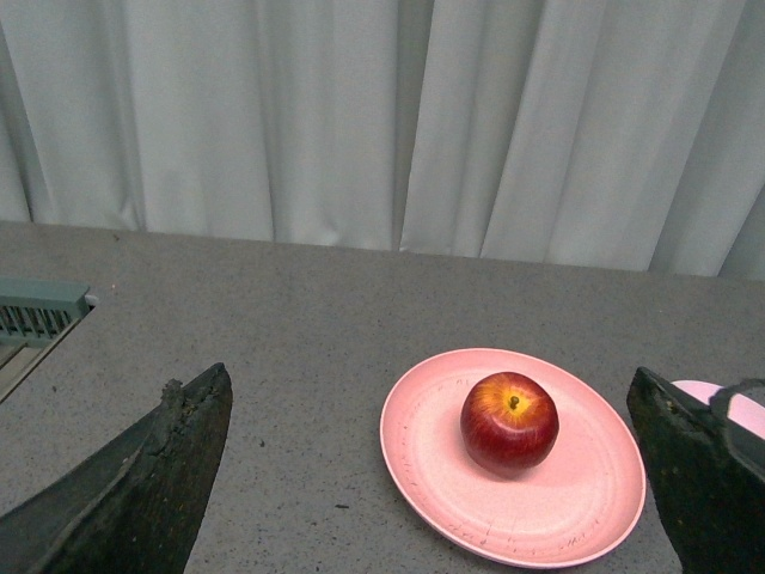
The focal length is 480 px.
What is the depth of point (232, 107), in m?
0.653
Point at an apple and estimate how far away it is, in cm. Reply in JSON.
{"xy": [508, 419], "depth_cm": 37.7}
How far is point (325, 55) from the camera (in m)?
0.610
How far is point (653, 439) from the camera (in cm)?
9.1
